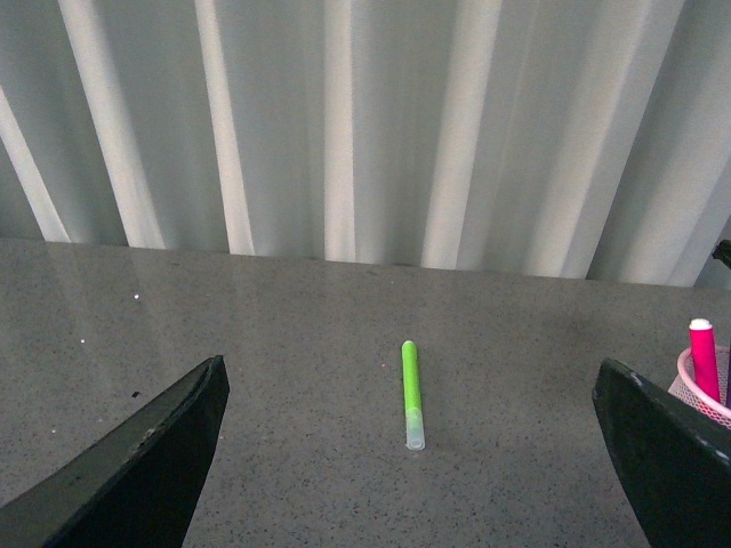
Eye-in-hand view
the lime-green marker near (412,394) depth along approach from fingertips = 249 mm
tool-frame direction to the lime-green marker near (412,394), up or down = down
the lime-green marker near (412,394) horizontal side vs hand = right
